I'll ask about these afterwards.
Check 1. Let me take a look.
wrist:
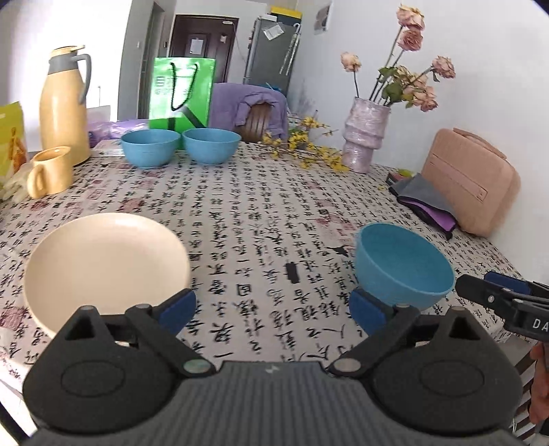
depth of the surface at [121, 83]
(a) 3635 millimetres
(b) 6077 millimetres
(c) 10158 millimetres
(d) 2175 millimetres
(d) 2175 millimetres
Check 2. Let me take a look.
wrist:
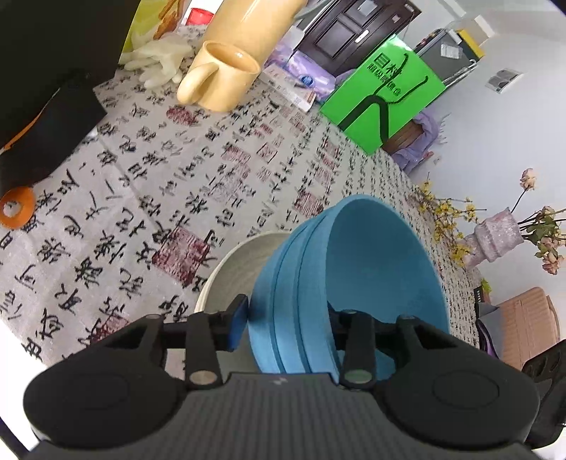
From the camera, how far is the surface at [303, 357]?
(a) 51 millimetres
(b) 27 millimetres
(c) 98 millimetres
(c) 98 millimetres
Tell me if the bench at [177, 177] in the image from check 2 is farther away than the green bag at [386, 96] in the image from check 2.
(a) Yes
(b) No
(b) No
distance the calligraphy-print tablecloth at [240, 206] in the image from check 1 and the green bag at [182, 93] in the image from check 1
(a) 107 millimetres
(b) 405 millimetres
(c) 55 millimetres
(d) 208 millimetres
(b) 405 millimetres
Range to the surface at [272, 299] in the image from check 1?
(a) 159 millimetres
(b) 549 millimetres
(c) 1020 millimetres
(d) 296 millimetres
(d) 296 millimetres
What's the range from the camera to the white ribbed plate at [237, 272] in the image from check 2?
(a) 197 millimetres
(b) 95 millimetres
(a) 197 millimetres
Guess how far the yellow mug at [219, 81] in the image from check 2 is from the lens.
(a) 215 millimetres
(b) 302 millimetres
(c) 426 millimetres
(b) 302 millimetres
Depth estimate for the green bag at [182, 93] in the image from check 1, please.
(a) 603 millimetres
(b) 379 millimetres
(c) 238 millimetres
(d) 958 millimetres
(a) 603 millimetres
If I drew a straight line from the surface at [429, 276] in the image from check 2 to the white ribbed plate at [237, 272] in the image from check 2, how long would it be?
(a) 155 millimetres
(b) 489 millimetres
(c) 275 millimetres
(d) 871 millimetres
(a) 155 millimetres
